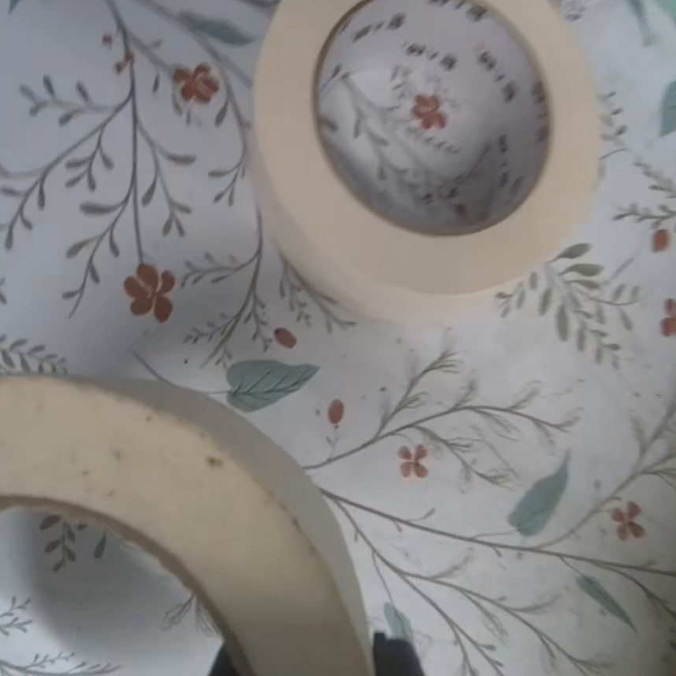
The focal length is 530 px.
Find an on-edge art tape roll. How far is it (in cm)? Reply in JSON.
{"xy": [415, 206], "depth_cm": 20.4}
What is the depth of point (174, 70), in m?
0.196
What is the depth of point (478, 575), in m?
0.189
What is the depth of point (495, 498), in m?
0.194
